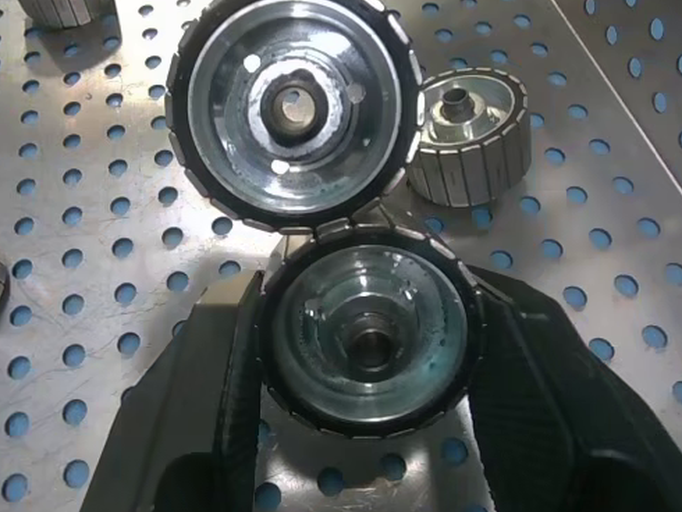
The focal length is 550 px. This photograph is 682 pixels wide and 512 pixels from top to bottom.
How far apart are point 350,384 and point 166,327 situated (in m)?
0.063

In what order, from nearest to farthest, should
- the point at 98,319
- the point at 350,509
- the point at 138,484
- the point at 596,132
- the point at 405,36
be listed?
the point at 138,484, the point at 405,36, the point at 350,509, the point at 98,319, the point at 596,132

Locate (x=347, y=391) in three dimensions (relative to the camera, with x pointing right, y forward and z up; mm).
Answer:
(1, 95, -23)

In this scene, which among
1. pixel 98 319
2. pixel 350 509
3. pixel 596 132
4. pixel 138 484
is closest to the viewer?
pixel 138 484

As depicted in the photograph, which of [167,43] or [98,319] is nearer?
[98,319]

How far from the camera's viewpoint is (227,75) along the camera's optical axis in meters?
0.090

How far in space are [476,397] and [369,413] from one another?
0.79 inches

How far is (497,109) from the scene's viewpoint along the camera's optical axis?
14.4 cm

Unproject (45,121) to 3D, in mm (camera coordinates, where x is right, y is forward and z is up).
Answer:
(-96, 169, 44)

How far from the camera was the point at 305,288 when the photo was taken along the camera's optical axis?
0.095m

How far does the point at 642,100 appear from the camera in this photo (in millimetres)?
166

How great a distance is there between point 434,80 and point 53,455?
0.137 metres

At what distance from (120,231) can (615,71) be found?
0.521 ft

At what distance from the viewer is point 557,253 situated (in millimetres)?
149

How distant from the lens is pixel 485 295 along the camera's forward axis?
3.66 inches

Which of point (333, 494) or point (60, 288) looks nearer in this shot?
point (333, 494)

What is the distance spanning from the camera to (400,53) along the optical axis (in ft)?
0.293

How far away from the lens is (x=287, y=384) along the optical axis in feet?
0.313

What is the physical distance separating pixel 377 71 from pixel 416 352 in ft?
0.157

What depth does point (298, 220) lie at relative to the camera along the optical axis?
0.093 metres

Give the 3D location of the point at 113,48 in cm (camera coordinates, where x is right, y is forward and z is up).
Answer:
(-8.1, 18.5, 7.4)

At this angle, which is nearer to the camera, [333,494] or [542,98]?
[333,494]

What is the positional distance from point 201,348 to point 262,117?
0.130 feet
